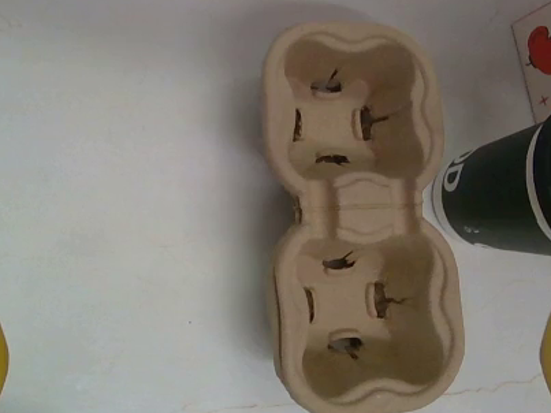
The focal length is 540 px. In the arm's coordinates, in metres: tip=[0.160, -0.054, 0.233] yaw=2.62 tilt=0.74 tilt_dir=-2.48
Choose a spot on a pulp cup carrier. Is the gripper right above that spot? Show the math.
Pulp cup carrier: at (360, 218)
Where the gripper would land: (140, 282)
Offset right in the picture ~ 0.109 m
Offset up in the picture ~ 0.034 m
Picture right, in the arm's axes = (cos(yaw), sin(yaw)) = (cos(2.62), sin(2.62)) = (-0.867, 0.498)
Picture up, in the arm's axes = (-sin(yaw), cos(yaw)) = (-0.498, -0.867)
Move = offset right * picture right + offset up * picture up = 0.109 * (-0.867, 0.498) + 0.034 * (-0.498, -0.867) = (-0.111, 0.025) m
New position = tip + move = (0.160, -0.054) + (-0.111, 0.025) = (0.049, -0.029) m
Distance to move = sqrt((-0.111)**2 + 0.025**2) = 0.114 m
Lined up (within 0.02 m)? 0.114 >= 0.02, so no
